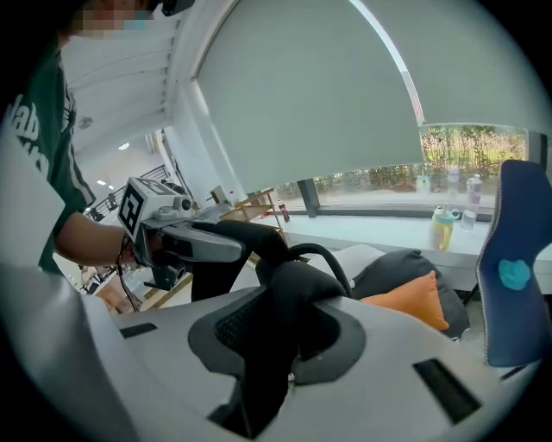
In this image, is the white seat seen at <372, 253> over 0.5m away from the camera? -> yep
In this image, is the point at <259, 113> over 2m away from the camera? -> nope
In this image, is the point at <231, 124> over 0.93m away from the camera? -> yep
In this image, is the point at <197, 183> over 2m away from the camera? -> yep
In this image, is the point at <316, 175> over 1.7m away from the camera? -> nope
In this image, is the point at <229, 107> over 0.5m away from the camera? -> yep
